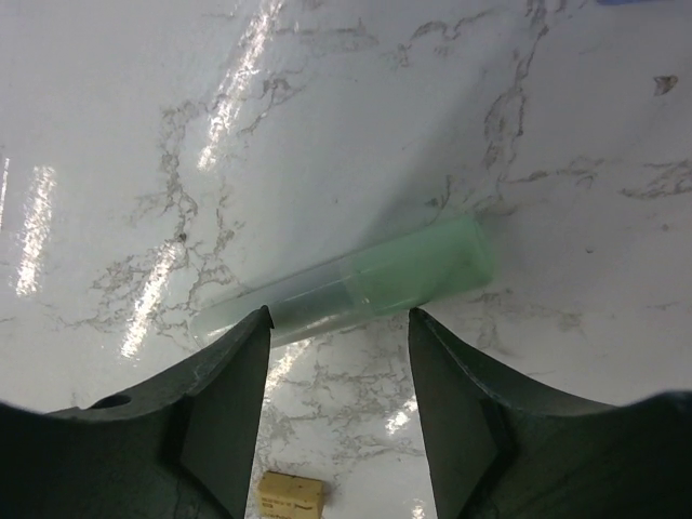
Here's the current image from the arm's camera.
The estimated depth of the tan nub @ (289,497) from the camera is 21 centimetres.
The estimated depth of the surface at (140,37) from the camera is 13 centimetres.
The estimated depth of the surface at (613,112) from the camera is 11 centimetres.
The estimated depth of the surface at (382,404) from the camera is 18 centimetres.
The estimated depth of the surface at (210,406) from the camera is 8 centimetres.
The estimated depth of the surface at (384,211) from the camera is 14 centimetres.
